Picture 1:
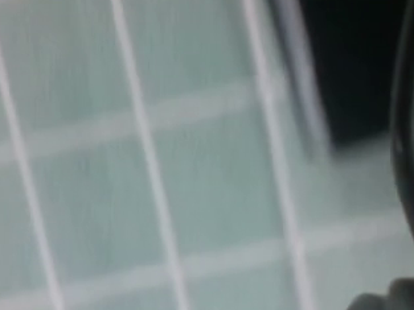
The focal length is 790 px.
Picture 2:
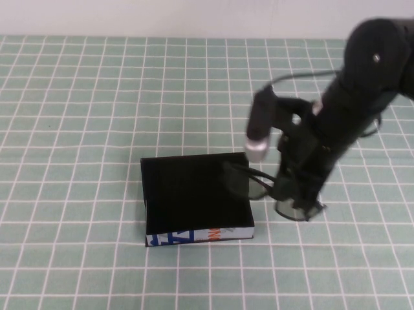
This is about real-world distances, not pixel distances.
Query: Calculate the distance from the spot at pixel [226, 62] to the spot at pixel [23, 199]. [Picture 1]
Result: Roughly 7.8 centimetres.
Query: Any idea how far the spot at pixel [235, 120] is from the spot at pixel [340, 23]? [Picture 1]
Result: Around 4.8 centimetres.
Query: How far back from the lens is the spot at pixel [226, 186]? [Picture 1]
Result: 25.2 centimetres.
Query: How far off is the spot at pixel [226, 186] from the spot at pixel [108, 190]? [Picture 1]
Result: About 3.7 centimetres, straight-line.
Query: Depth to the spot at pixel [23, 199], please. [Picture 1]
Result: Estimated at 25.0 centimetres.
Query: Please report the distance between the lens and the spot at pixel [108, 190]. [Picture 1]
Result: Its depth is about 25.1 centimetres.
